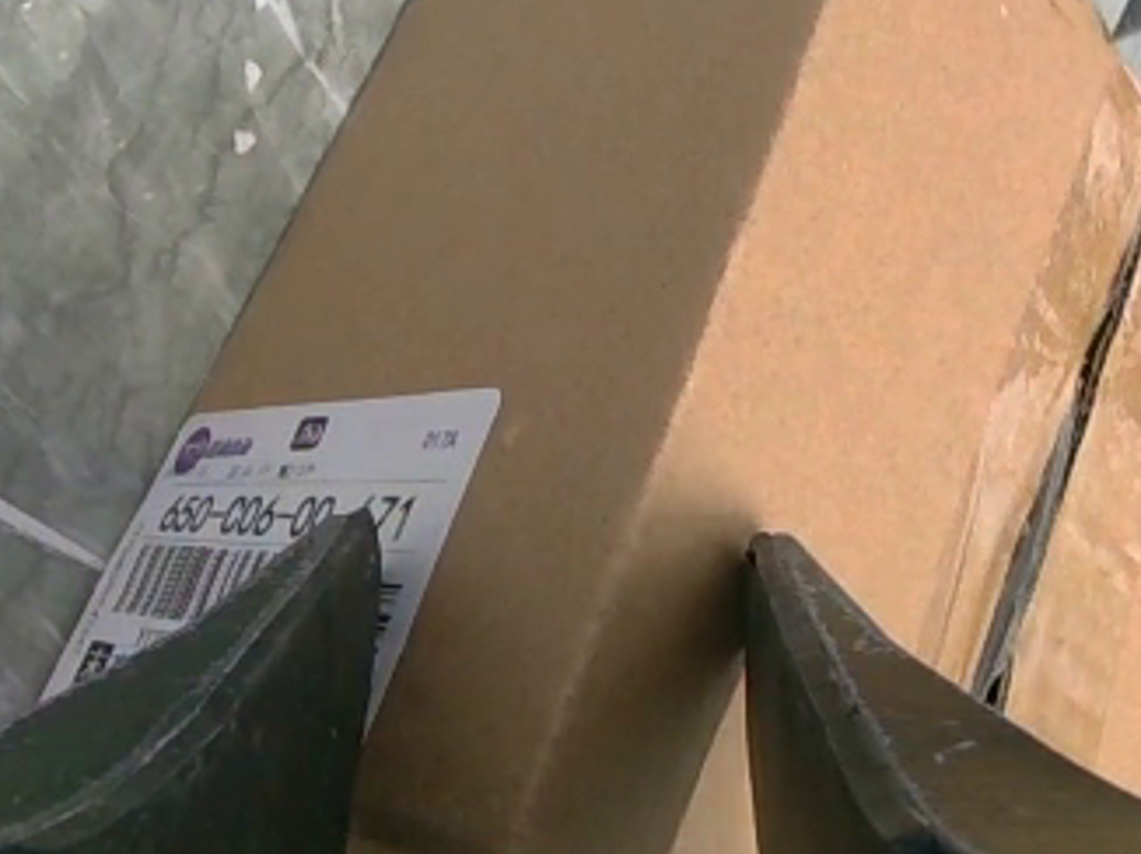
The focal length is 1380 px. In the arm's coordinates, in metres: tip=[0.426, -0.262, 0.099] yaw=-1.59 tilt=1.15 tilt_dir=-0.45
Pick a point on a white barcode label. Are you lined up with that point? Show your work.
White barcode label: pixel (246, 484)
Going straight down, the gripper lands at: (556, 560)
Offset right in the image ≈ -0.006 m
Offset up in the image ≈ 0.009 m
Image right, in the arm's axes = (cos(yaw), sin(yaw)) = (cos(-1.59), sin(-1.59)) = (-0.019, -1.000)
Image up, in the arm's axes = (-sin(yaw), cos(yaw)) = (1.000, -0.019)
Move = offset right × image right + offset up × image up = -0.006 × (-0.019, -1.000) + 0.009 × (1.000, -0.019) = (0.009, 0.006) m
Goal = tip + move = (0.426, -0.262) + (0.009, 0.006) = (0.435, -0.256) m
Length of the move = √(0.009² + 0.006²) = 0.011 m
Lined up (within 0.02 m)? 0.011 < 0.02, so yes
